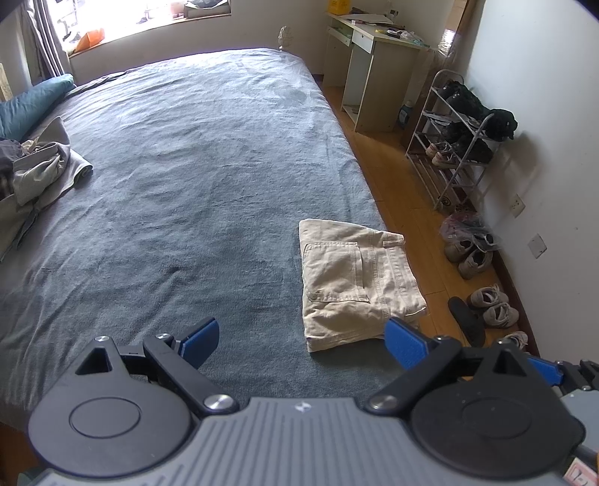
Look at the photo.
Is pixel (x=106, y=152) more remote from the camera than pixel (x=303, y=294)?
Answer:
yes
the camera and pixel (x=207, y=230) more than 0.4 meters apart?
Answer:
yes
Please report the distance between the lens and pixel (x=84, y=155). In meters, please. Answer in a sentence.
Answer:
From the lens, pixel (x=84, y=155) is about 0.688 meters away.
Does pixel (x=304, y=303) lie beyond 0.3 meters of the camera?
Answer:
yes
